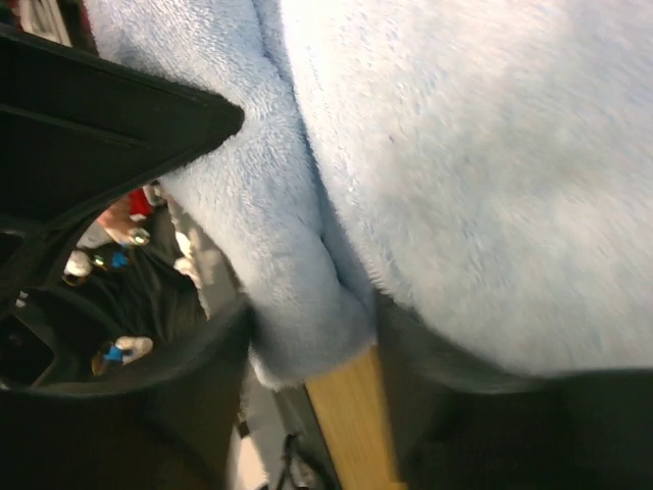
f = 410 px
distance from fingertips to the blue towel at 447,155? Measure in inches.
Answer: 3.0 inches
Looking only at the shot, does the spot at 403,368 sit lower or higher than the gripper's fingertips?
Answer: lower
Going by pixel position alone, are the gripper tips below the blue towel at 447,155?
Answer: yes
